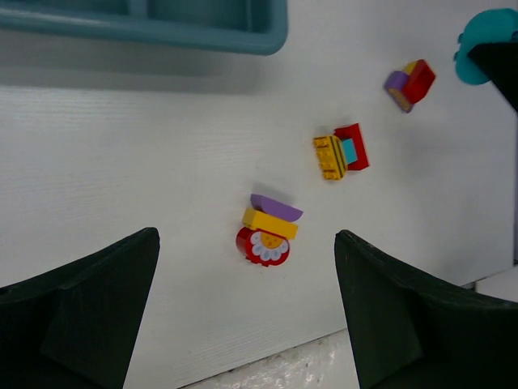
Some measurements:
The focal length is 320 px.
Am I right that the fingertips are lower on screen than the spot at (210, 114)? Yes.
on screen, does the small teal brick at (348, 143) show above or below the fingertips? The small teal brick at (348, 143) appears above the fingertips in the photo.
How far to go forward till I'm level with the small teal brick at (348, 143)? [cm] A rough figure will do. About 25 centimetres, forward only.
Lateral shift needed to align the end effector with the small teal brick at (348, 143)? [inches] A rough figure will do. My estimate is 5 inches right.
